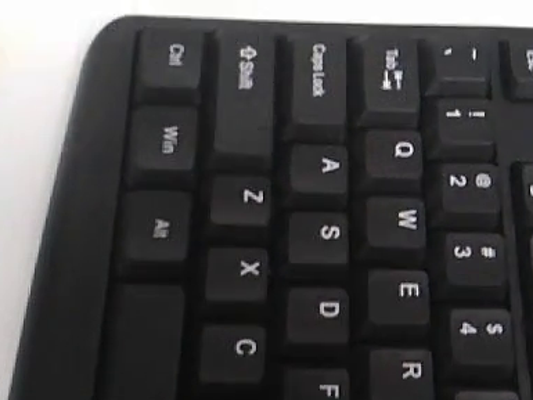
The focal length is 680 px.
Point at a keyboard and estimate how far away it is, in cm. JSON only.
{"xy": [306, 217], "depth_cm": 16.6}
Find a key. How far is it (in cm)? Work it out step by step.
Pixel: (245, 74)
Endpoints: (216, 99), (273, 102)
Span in the image = sqrt((273 - 216)^2 + (102 - 99)^2) = 57 px
True span ≈ 1.5 cm
Distance from the camera = focal length * true span / span in the image = 680 * 1.5 / 57 = 17.9 cm
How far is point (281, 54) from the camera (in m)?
0.185
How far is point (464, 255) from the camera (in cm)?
16.5
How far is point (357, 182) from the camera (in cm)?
17.3
